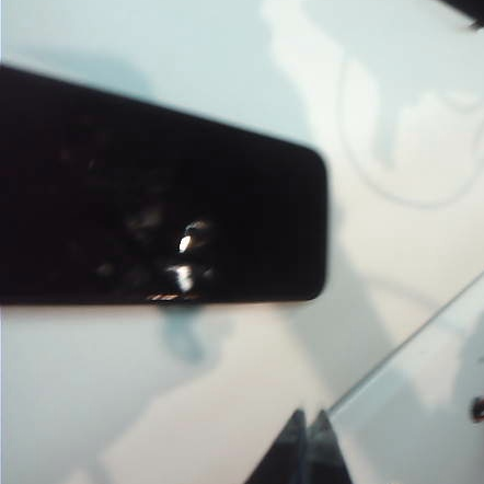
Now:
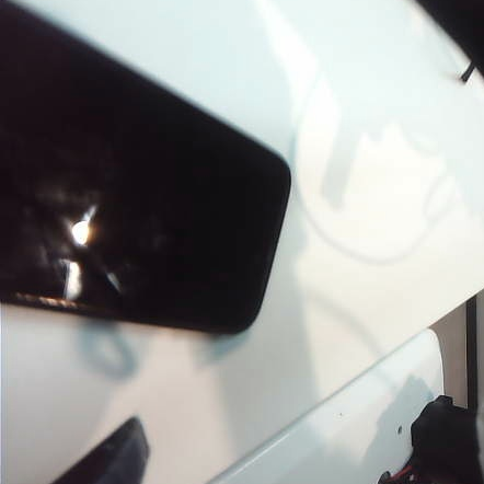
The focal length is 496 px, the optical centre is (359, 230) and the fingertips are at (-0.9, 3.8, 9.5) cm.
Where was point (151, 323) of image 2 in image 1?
[235, 301]
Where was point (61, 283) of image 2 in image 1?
[175, 282]
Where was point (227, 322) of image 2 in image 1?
[300, 292]
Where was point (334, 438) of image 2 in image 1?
[421, 373]
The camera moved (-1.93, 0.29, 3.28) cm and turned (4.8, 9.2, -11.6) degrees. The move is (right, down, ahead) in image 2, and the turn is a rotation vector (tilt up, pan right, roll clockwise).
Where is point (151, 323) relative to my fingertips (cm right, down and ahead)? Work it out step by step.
Match in image 1: (235, 301)
Lens distortion: small, but there's too little parallax to triangulate reliably
Depth ≈ 17.1 cm
Right of the camera = (x - centre x) · depth / focal length = (151 - 359) · 17.1 / 496 = -7.2 cm
Down from the camera = (y - centre y) · depth / focal length = (323 - 230) · 17.1 / 496 = 3.2 cm
From the fingertips = (right, down, depth) - fingertips = (-7.2, 3.2, 17.1) - (-0.9, 3.8, 9.5) = (-6.3, -0.6, 7.6) cm
Is that point where the fingertips would close? no
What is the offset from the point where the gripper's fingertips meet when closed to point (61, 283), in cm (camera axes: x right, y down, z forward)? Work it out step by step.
Match in image 1: (175, 282)
Lens distortion: small
Without the rotation = (175, 282) rotated by (-4.8, -9.2, 11.6) degrees = (64, 280)
Disparity in x = 64 - 61 = 3 px, too small to triangulate
Depth ≈ 14.5 cm
Right of the camera = (x - centre x) · depth / focal length = (61 - 359) · 14.5 / 496 = -8.7 cm
Down from the camera = (y - centre y) · depth / focal length = (283 - 230) · 14.5 / 496 = 1.5 cm
From the fingertips = (right, down, depth) - fingertips = (-8.7, 1.5, 14.5) - (-0.9, 3.8, 9.5) = (-7.8, -2.3, 5.0) cm
Is that point where the fingertips would close? no
